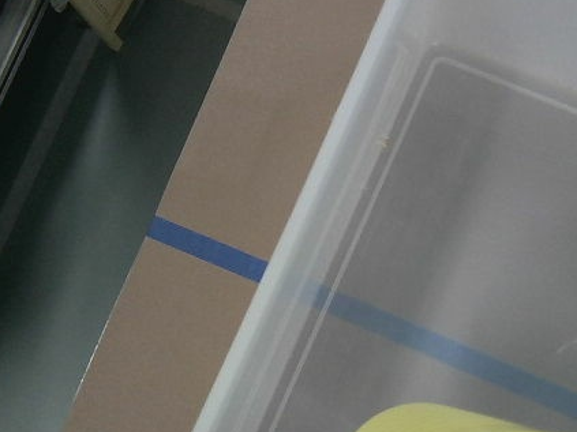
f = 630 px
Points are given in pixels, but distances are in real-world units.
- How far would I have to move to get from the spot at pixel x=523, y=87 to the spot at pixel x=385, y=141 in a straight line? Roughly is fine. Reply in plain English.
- Best guess: 6 cm.
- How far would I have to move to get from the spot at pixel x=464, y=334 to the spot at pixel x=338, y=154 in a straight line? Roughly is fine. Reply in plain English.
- Best guess: 12 cm.
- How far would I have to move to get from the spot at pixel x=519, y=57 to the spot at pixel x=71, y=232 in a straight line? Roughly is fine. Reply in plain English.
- Best guess: 104 cm.
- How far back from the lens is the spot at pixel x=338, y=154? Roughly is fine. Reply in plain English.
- Roughly 18 cm.
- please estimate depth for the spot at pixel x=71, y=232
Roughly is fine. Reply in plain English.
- About 118 cm from the camera.
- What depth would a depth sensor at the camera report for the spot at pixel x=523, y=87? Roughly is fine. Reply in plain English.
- Its depth is about 27 cm.
